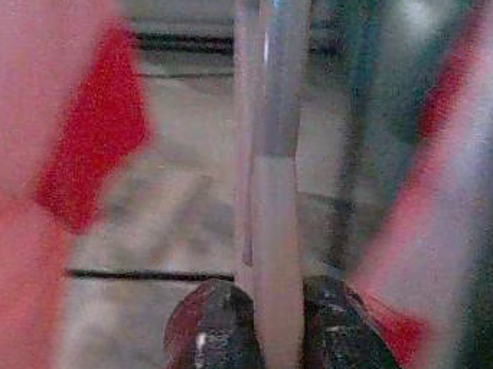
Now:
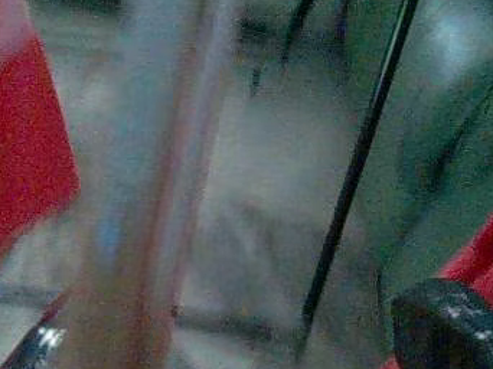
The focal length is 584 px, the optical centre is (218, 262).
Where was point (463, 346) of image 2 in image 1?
on the gripper
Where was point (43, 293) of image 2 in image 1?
[112, 269]
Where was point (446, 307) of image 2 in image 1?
on the gripper
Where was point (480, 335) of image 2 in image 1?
on the gripper
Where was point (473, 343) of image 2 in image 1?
on the gripper
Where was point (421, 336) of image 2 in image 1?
on the gripper
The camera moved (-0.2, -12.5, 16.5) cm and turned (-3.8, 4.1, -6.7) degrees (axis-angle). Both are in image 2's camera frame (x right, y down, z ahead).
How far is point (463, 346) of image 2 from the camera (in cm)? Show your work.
Match in image 1: it moves with the camera, so can't triangulate
Estimated depth: about 7.7 cm
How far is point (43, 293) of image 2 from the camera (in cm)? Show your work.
Match in image 1: (112, 269)
Lens distortion: small
Without the rotation = (112, 269) rotated by (3.8, -4.1, 6.7) degrees = (70, 215)
Shift in y = 215 - 293 = -78 px
Pixels from centre = 215 - 262 = -47 px
Depth = (focal length * move down - pixels from centre * move ahead) / shift = (584 * (-12.5) - (-47) * 16.5) / (-78) = (-7300 - (-775.5)) / (-78) = -6524.5 / (-78) = 83.6 cm
